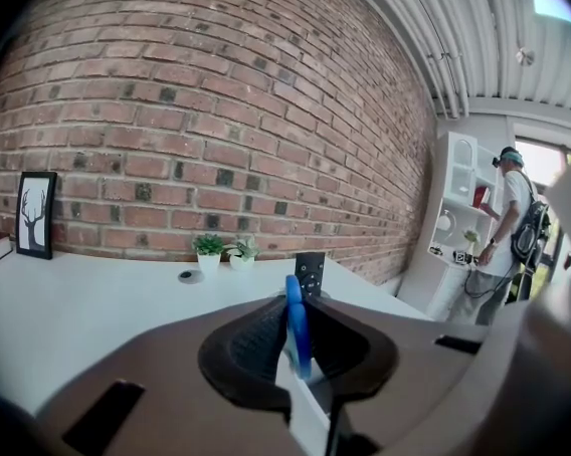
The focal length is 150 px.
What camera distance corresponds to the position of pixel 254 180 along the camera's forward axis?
1.350 ft

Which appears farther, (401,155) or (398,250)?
(398,250)

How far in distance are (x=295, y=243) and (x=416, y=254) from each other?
1.52 metres

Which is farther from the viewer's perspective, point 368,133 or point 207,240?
point 368,133

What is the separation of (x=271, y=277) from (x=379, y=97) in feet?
3.31

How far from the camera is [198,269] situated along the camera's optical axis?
0.34 m

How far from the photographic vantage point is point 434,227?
1.05 metres

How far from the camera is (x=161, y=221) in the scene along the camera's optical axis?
1.054 ft

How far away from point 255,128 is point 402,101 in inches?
45.40

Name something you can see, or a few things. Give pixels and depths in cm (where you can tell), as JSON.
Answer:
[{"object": "person", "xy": [507, 225]}, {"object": "small black remote", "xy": [310, 272], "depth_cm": 16.9}, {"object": "white table", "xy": [96, 296]}, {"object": "scissors", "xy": [296, 328], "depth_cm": 8.7}, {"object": "white shelf", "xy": [454, 211]}, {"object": "brick wall", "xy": [204, 117], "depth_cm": 29.8}]

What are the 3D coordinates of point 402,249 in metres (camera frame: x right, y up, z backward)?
(1.183, -0.231, -1.291)

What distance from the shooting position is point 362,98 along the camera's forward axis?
1.696 ft

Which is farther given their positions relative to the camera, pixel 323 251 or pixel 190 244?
pixel 323 251

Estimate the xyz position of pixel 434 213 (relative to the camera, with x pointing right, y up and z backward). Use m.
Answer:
(1.423, 0.128, -1.073)

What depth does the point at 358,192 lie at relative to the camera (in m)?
0.66

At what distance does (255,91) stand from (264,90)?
0.094 ft

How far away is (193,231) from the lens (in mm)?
368

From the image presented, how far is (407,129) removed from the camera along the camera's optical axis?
0.80 metres
